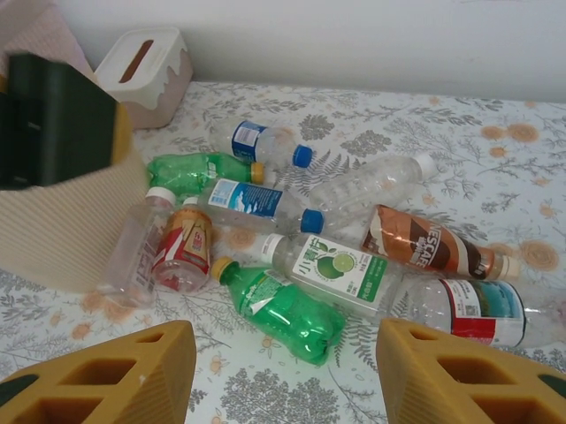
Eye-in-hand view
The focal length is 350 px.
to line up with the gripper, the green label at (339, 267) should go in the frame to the left.
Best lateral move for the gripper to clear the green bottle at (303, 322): left.
